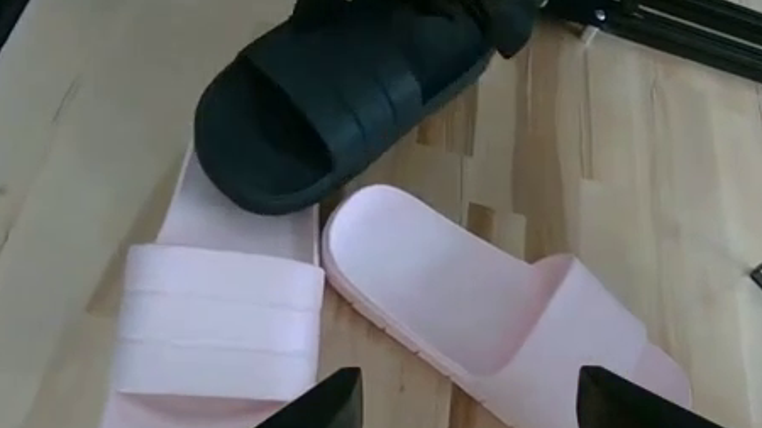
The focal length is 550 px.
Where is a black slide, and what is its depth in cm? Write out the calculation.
Pixel: (337, 82)
Opposite edges: (282, 23), (383, 150)
Apparent span = √((383 - 282)² + (150 - 23)²) = 162 px
True span ≈ 8.9 cm
Depth = focal length · true span / apparent span = 550 · 8.9 / 162 = 30.2 cm
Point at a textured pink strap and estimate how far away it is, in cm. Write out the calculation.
Pixel: (220, 308)
Opposite edges: (120, 317), (318, 333)
Apparent span = √((318 - 120)² + (333 - 317)²) = 199 px
True span ≈ 9.3 cm
Depth = focal length · true span / apparent span = 550 · 9.3 / 199 = 25.7 cm
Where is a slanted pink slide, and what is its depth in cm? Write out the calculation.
Pixel: (507, 320)
Opposite edges: (455, 381), (550, 257)
Apparent span = √((550 - 455)² + (381 - 257)²) = 156 px
True span ≈ 9.6 cm
Depth = focal length · true span / apparent span = 550 · 9.6 / 156 = 33.8 cm
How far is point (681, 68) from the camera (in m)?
0.52
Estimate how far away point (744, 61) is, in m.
0.53
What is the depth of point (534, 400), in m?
0.30
